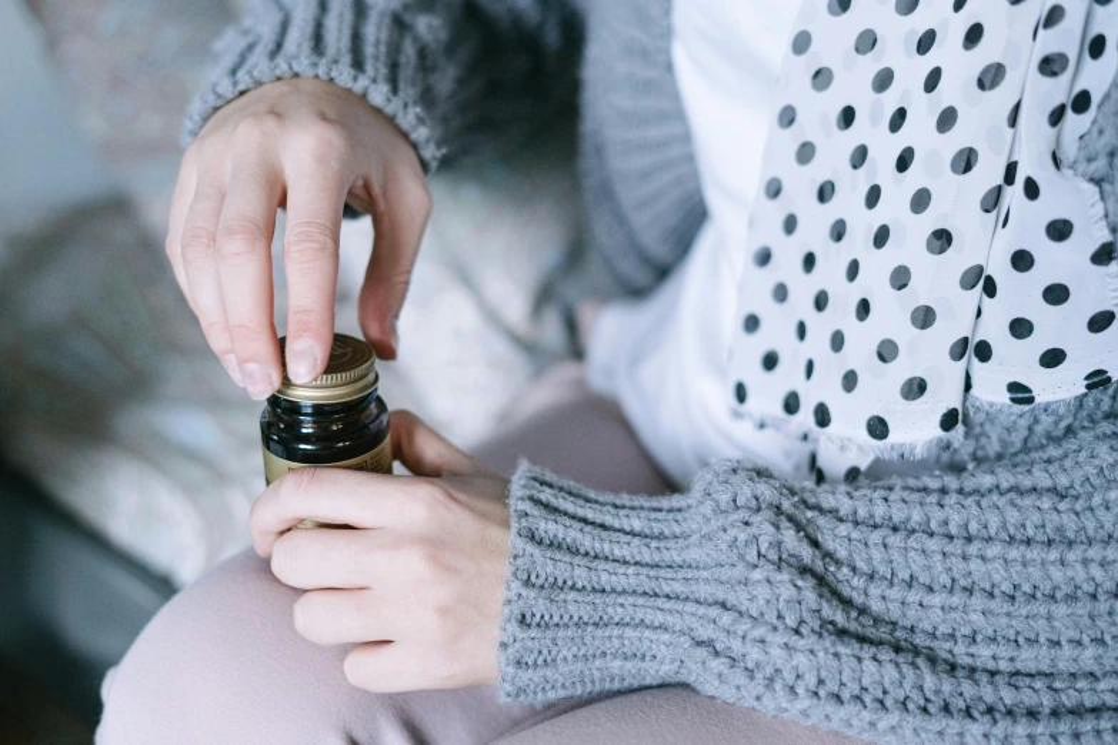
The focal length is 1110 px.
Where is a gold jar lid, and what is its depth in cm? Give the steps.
Location: (336, 376)
Edge pixels: (276, 393), (376, 361)
Apparent span = √((376 - 276)² + (393 - 361)²) = 105 px
Real span ≈ 4.0 cm
Distance = focal length · real span / apparent span = 1110 · 4.0 / 105 = 42.3 cm
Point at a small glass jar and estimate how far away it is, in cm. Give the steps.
Location: (329, 417)
Edge pixels: (264, 475), (376, 373)
Apparent span = √((376 - 264)² + (475 - 373)²) = 151 px
Real span ≈ 5.9 cm
Distance = focal length · real span / apparent span = 1110 · 5.9 / 151 = 43.4 cm
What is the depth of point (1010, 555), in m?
0.43
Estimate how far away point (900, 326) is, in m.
0.46
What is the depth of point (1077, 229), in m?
0.42
